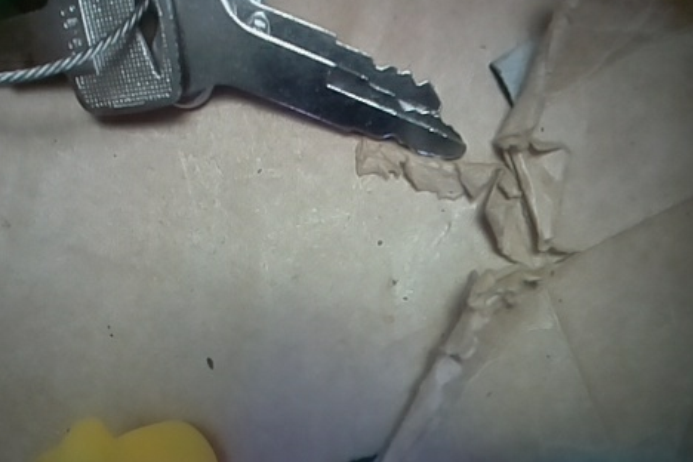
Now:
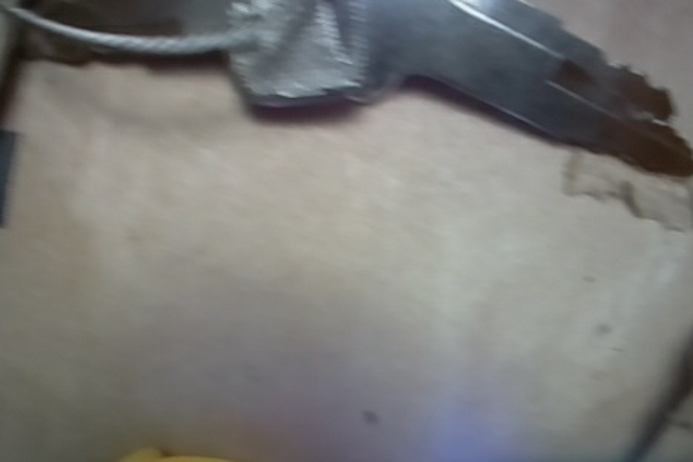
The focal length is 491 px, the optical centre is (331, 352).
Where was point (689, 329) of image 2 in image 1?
[464, 279]
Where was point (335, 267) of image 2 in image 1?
[173, 241]
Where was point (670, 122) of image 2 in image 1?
[433, 111]
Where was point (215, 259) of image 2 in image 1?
[75, 239]
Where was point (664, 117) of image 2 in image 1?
[428, 108]
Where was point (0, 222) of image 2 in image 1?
out of view
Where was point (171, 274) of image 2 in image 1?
[40, 253]
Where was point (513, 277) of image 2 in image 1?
[317, 244]
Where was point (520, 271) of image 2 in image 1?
[323, 239]
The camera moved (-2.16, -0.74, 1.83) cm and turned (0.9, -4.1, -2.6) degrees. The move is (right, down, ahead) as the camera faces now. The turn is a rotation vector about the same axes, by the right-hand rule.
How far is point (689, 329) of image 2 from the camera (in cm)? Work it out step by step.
In image 1: (464, 279)
Lens distortion: too large to triangulate
Estimated depth ≈ 6.9 cm
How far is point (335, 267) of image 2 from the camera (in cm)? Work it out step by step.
In image 1: (173, 241)
Lens distortion: small
Corrected for the turn = (173, 241) rotated by (-0.9, 4.1, 2.6) degrees = (216, 245)
Shift in x = 216 - 335 = -119 px
Pixels from centre = 216 - 331 = -115 px
Depth = (focal length · move right - pixels from centre · move ahead) / shift = (491 · (-2.16) - (-115) · 1.83) / (-119) = (-1060.56 - (-210.45)) / (-119) = -850.11 / (-119) = 7.1 cm
